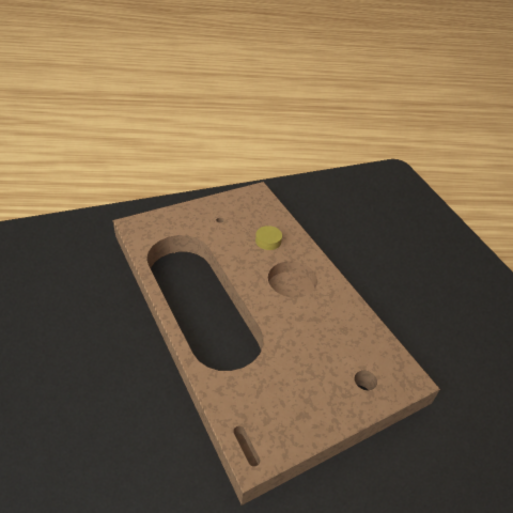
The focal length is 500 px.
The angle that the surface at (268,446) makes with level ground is 0°.
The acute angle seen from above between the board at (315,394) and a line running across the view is 63°.
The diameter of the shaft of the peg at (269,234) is 0.02 m.
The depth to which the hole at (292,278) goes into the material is 0.01 m.
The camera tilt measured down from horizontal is 44°.
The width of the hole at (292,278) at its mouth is 0.03 m.
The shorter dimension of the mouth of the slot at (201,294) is 0.04 m.
